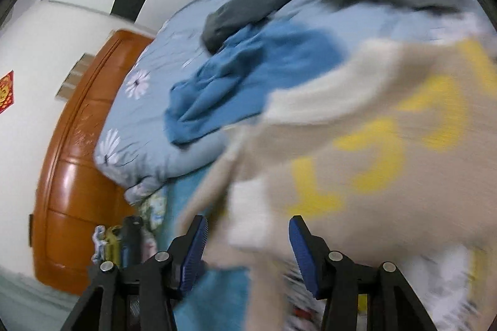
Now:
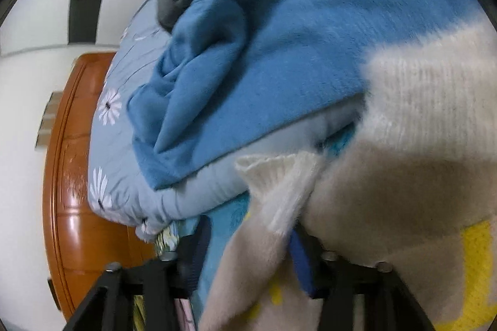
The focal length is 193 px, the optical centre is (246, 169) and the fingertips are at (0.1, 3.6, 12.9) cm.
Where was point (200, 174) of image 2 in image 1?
[202, 139]
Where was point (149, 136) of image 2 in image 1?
[180, 111]
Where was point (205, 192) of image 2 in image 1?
[201, 151]
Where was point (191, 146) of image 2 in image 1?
[202, 122]
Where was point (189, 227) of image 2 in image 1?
[178, 190]
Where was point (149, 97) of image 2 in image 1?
[188, 90]
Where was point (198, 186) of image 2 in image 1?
[197, 147]
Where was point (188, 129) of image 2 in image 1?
[204, 112]
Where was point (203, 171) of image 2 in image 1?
[204, 137]
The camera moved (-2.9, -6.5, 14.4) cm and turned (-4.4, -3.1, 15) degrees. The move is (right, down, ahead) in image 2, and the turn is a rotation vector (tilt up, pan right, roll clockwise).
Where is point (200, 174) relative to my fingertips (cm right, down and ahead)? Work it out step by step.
In image 1: (202, 139)
Lens distortion: small
Corrected for the turn = (202, 139) rotated by (4.4, 3.1, -15) degrees = (204, 135)
Disparity in y = 135 - 174 = -39 px
Pixels from centre = 135 - 169 = -34 px
Depth = (focal length * move down - pixels from centre * move ahead) / disparity = (193 * (-6.5) - (-34) * 14.4) / (-39) = (-1254.5 - (-489.6)) / (-39) = -764.9 / (-39) = 19.6 cm
Right of the camera = (x - centre x) * depth / focal length = (200 - 246) * 19.6 / 193 = -4.7 cm
Down from the camera = (y - centre y) * depth / focal length = (174 - 169) * 19.6 / 193 = 0.5 cm
Offset = (right, down, depth) - fingertips = (-4.7, 0.5, 19.6) - (0.1, 3.6, 12.9) = (-4.8, -3.1, 6.7) cm
Between the fingers? no
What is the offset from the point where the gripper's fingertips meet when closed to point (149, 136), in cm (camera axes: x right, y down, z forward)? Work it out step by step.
In image 1: (180, 111)
Lens distortion: significant, but it mostly cancels in the depth
Corrected for the turn = (180, 111) rotated by (4.4, 3.1, -15) degrees = (175, 114)
Disparity in x = 175 - 149 = 26 px
Pixels from centre = 175 - 246 = -71 px
Depth = (focal length * move right - pixels from centre * move ahead) / disparity = (193 * (-2.9) - (-71) * 14.4) / 26 = (-559.7 - (-1022.4)) / 26 = 462.7 / 26 = 17.8 cm
Right of the camera ~ -10.0 cm
Down from the camera ~ -3.4 cm
Offset = (right, down, depth) - fingertips = (-10.0, -3.4, 17.8) - (0.1, 3.6, 12.9) = (-10.1, -7.0, 4.9) cm
Between the fingers? no
